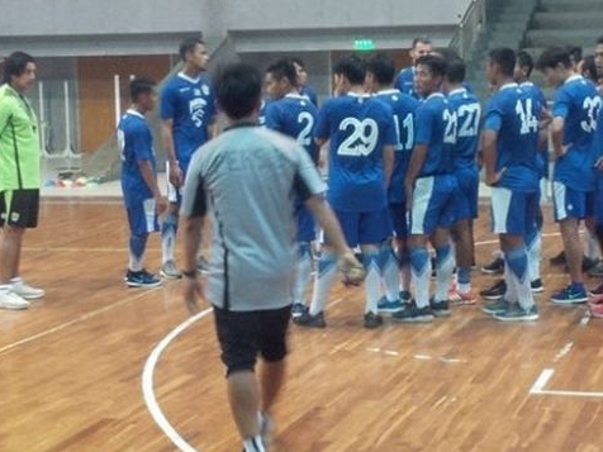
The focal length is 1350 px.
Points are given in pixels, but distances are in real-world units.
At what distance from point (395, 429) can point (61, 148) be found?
20.8 meters

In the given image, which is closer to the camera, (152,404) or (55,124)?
(152,404)

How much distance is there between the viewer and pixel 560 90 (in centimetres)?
944

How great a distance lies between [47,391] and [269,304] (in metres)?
2.46

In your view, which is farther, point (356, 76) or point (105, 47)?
point (105, 47)

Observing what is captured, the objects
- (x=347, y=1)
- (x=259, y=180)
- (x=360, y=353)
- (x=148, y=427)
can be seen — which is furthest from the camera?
(x=347, y=1)

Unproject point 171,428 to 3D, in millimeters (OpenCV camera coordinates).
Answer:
(-641, 1002, 6718)

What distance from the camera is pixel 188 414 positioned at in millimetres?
6974

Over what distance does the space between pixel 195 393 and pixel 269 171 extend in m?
2.24

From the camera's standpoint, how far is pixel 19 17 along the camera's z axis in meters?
25.1

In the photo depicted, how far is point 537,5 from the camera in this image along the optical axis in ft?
76.4

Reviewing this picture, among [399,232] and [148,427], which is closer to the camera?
[148,427]

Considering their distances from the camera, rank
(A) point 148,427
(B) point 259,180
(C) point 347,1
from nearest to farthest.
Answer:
(B) point 259,180 → (A) point 148,427 → (C) point 347,1

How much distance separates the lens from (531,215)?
9.48 metres

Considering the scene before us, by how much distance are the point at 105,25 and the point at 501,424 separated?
1923 cm

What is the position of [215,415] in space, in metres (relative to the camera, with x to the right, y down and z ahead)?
(-0.44, 0.97, 6.93)

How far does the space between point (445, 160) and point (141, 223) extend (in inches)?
116

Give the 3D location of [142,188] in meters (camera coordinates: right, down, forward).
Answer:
(-1.28, -0.31, 10.98)

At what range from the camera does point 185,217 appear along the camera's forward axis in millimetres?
5704

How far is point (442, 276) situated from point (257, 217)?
13.4 feet

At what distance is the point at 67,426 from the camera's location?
6.86 meters

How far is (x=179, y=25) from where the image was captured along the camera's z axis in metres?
24.3

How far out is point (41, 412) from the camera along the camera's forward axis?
23.5 ft
